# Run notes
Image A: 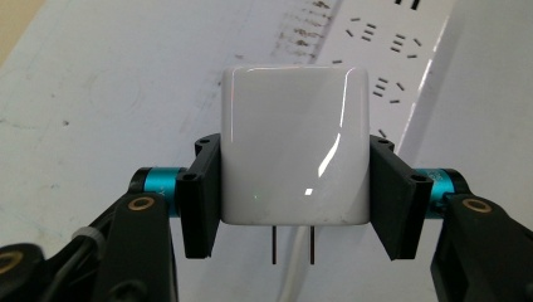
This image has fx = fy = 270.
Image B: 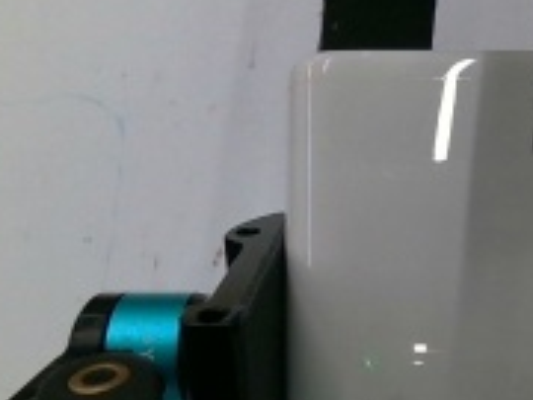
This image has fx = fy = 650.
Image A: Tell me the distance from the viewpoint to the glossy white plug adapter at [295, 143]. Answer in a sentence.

The camera sees the glossy white plug adapter at [295, 143] at a depth of 0.07 m.

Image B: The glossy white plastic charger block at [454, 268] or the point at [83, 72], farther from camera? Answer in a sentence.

Out of the glossy white plastic charger block at [454, 268] and the point at [83, 72], the one further from the camera is the point at [83, 72].

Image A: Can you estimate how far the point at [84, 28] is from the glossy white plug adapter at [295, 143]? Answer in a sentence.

The estimated distance from the point at [84, 28] to the glossy white plug adapter at [295, 143] is 0.30 m.

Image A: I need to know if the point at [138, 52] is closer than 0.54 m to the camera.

Yes

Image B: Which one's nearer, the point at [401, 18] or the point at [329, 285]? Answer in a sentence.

Checking the point at [401, 18] against the point at [329, 285], the one with less depth is the point at [329, 285].

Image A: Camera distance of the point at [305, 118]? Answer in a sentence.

From the lens, the point at [305, 118] is about 0.08 m away.

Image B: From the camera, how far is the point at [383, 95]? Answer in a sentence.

The point at [383, 95] appears at a camera distance of 0.07 m.

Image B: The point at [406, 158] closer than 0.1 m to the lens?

Yes

